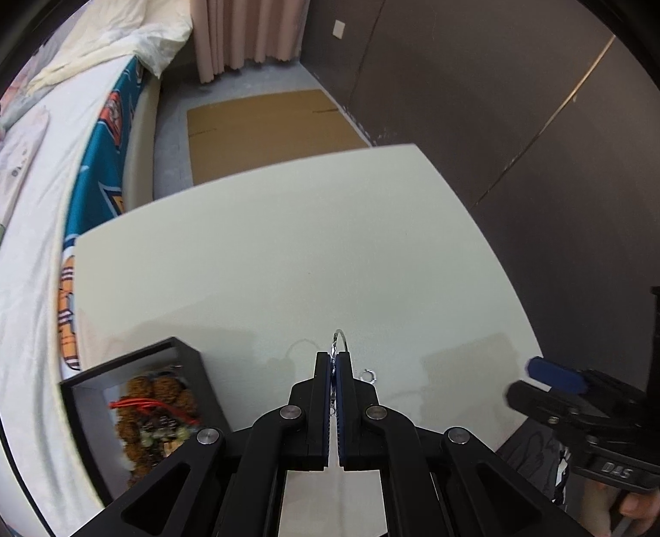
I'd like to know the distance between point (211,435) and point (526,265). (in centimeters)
71.3 cm
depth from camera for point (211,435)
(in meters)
0.061 m
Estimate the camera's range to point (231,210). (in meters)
0.235 m
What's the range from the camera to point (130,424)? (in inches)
4.4 in
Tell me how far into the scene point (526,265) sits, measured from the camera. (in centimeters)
53.6 cm
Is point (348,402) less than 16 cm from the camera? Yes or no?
yes
